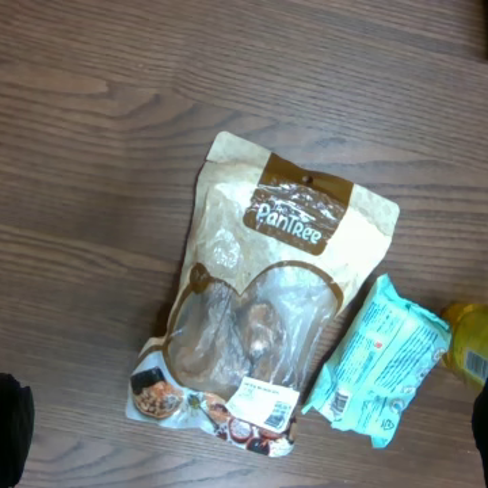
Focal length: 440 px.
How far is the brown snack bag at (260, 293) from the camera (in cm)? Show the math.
Physical size ≈ 21.5 cm
Edge pixels: (205, 430), (310, 171)
Size in the image = sqrt((310 - 205)^2 + (430 - 171)^2) = 279 px
Depth = focal length * physical size / size in the image = 440 * 21.5 / 279 = 33.9 cm
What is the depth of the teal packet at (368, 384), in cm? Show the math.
Physical size ≈ 11.6 cm
Edge pixels: (341, 428), (417, 305)
Size in the image = sqrt((417 - 341)^2 + (428 - 305)^2) = 145 px
Depth = focal length * physical size / size in the image = 440 * 11.6 / 145 = 35.2 cm
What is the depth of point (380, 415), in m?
0.351
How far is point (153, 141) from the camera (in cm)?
33.9
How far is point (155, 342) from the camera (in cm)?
32.9
